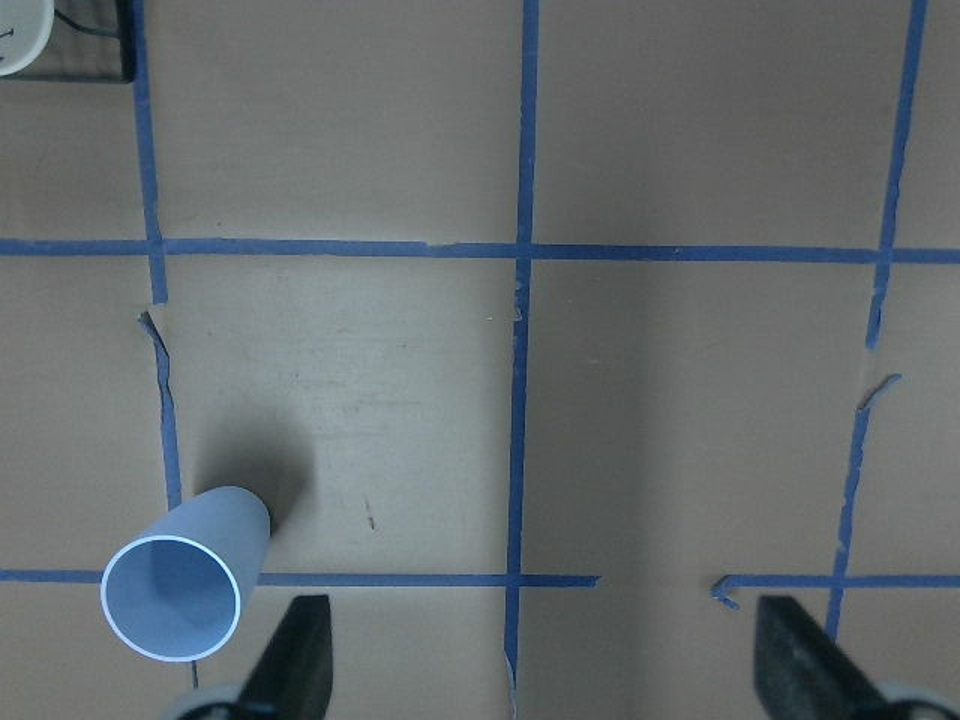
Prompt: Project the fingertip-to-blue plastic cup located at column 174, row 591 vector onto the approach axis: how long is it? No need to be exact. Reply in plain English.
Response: Around 0.27 metres forward.

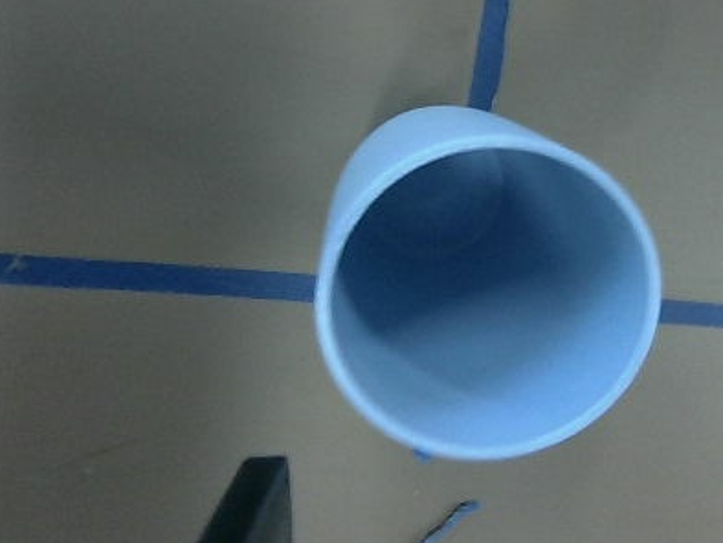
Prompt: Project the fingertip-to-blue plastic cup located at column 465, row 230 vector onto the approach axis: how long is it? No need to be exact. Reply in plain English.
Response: Around 0.14 metres forward.

